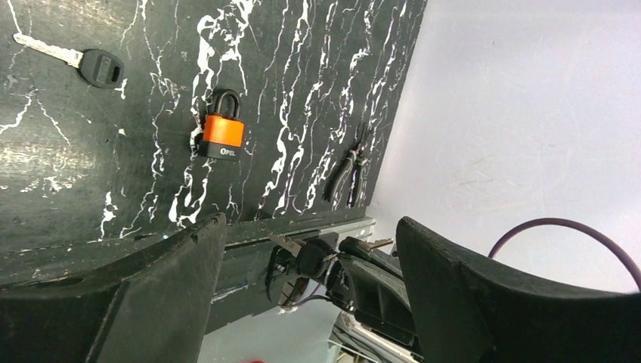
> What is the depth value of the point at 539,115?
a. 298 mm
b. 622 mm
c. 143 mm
b. 622 mm
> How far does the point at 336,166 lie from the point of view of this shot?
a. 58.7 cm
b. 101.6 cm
a. 58.7 cm
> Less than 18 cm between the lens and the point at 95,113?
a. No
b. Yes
a. No
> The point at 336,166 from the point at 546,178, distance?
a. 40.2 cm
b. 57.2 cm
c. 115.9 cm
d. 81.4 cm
a. 40.2 cm
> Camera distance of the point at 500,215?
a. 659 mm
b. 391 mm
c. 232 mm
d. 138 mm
a. 659 mm
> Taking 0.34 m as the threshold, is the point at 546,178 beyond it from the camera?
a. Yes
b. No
a. Yes
